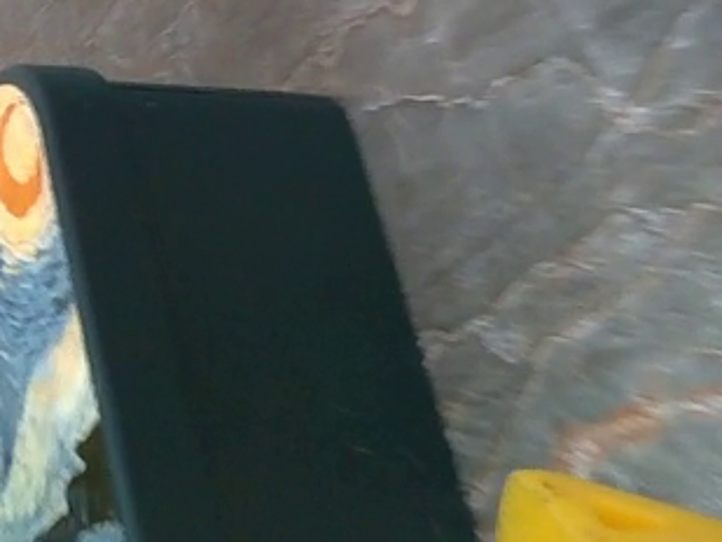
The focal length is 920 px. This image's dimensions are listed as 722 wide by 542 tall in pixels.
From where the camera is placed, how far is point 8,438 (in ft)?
0.528

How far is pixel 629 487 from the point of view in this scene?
0.539 ft

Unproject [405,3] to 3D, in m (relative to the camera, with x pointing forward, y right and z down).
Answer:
(0.186, 0.009, -0.055)

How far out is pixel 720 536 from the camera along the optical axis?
0.083 metres

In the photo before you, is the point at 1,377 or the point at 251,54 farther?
the point at 251,54

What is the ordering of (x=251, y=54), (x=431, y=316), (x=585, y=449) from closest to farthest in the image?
(x=585, y=449) → (x=431, y=316) → (x=251, y=54)

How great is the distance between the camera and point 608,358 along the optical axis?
0.539 feet

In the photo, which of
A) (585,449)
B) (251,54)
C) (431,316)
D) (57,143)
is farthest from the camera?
(251,54)

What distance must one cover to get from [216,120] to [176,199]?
21mm

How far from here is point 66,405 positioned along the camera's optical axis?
14.5 centimetres

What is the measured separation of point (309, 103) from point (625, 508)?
124mm

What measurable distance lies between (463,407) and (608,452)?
0.098ft

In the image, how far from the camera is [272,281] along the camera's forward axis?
0.168 meters

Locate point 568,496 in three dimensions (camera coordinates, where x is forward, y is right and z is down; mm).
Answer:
(88, 18, 20)

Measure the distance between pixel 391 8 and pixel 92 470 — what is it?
0.359ft

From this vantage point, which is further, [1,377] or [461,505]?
[461,505]

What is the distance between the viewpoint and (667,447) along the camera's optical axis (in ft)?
0.521

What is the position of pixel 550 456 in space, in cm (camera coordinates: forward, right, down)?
(17.4, 3.3, 3.3)

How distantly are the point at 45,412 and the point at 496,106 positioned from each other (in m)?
0.098

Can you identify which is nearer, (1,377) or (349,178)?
(1,377)

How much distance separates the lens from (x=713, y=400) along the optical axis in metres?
0.153

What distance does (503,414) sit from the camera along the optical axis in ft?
0.591

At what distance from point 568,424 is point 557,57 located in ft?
0.212
